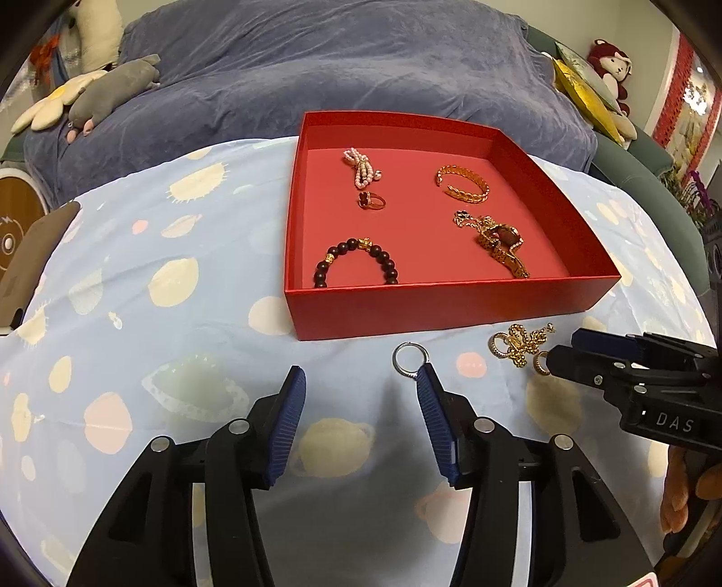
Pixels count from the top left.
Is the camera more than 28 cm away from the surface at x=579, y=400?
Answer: No
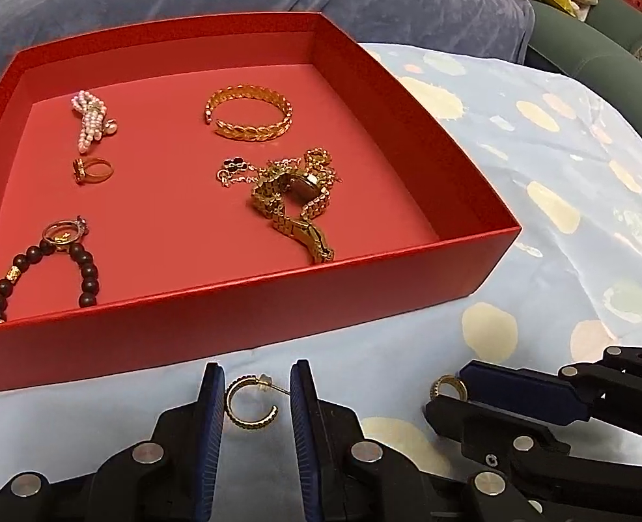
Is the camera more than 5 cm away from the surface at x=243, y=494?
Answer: Yes
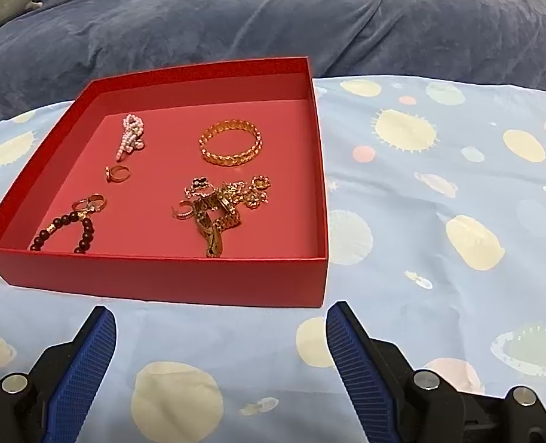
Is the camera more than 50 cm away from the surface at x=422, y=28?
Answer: Yes
